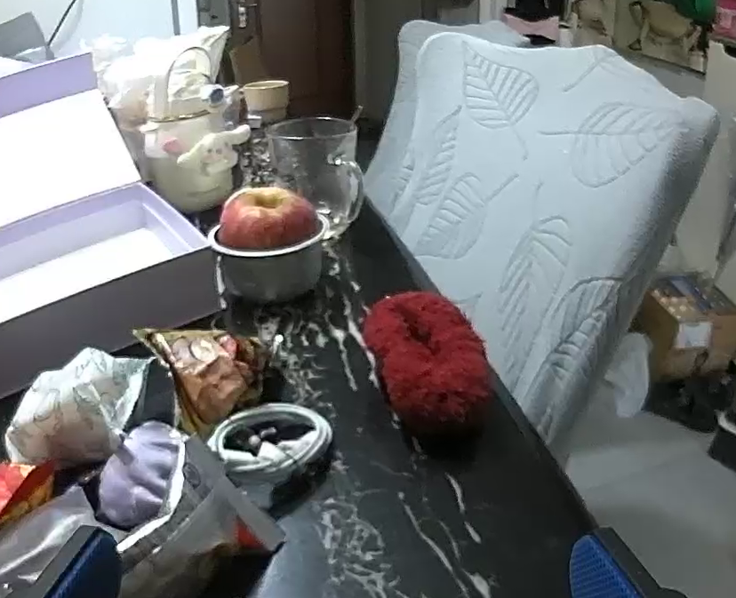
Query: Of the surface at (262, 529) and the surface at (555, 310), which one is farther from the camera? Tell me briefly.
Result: The surface at (555, 310).
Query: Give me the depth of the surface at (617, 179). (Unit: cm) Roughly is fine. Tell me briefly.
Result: That's 41 cm.
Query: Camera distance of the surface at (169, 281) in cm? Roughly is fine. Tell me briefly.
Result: Somewhere near 39 cm.
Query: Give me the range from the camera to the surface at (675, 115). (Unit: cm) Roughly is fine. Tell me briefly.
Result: Estimated at 35 cm.
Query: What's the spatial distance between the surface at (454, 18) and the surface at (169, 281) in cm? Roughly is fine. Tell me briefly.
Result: That's roughly 234 cm.
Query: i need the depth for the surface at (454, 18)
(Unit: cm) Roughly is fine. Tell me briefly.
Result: The surface at (454, 18) sits about 227 cm away.
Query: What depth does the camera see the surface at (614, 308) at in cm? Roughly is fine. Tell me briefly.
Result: Its depth is about 41 cm.
